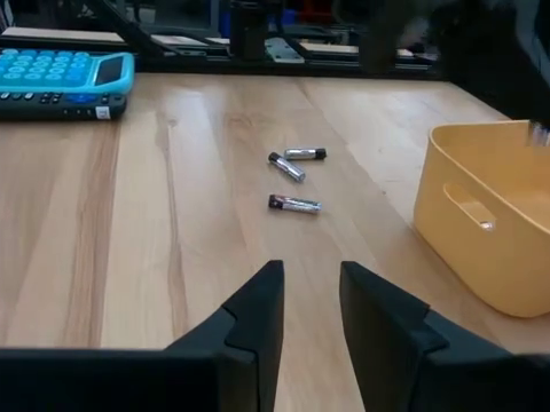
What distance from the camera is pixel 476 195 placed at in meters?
0.229

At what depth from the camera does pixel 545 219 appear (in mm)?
338

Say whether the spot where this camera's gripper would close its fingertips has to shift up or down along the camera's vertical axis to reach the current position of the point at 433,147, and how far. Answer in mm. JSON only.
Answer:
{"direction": "up", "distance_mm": 60}

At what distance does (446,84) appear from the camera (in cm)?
63.3

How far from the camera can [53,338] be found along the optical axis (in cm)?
19.7

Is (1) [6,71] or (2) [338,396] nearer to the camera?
(2) [338,396]

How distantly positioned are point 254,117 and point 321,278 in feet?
0.813

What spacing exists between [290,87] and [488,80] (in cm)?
35.4

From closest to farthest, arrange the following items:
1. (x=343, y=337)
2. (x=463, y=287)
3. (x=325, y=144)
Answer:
(x=343, y=337) → (x=463, y=287) → (x=325, y=144)

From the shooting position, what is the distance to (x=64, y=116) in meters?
0.370

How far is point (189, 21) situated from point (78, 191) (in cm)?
273.9

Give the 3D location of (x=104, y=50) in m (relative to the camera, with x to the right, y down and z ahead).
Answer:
(-0.231, -0.211, 0.504)

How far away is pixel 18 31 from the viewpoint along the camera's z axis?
559 millimetres

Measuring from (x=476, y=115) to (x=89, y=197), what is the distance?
516 millimetres

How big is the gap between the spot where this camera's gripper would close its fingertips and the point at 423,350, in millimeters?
52

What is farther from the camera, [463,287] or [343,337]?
[463,287]

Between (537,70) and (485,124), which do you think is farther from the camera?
(485,124)

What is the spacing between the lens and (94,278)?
0.756 feet

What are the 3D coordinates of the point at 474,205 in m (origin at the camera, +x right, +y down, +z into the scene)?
(0.138, 0.000, 0.253)

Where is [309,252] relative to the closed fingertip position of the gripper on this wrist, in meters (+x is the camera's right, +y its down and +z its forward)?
(0.014, 0.015, 0.164)

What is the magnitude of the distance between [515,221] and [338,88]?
1.286ft

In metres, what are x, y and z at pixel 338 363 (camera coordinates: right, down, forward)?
(0.036, 0.088, 0.206)

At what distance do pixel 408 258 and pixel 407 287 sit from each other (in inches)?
1.23

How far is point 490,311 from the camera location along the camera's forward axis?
0.247 m

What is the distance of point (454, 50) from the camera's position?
19.8cm

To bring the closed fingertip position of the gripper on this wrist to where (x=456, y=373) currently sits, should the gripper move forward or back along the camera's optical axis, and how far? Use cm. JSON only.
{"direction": "back", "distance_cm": 6.0}

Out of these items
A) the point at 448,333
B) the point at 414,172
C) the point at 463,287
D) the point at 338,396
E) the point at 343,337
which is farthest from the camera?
the point at 414,172
